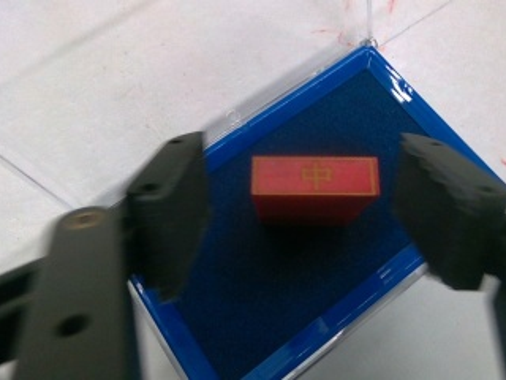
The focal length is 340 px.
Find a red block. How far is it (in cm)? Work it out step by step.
Pixel: (315, 189)
Edges: (250, 190), (380, 190)
Size in pixels = 380 − 250 = 130 px
Physical size ≈ 3.3 cm
Depth = focal length × physical size / size in pixels = 340 × 3.3 / 130 = 8.6 cm
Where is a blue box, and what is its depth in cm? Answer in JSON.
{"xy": [291, 292], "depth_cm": 12.1}
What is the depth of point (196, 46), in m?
0.167
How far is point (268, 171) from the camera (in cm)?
9.0
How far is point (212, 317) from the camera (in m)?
0.119
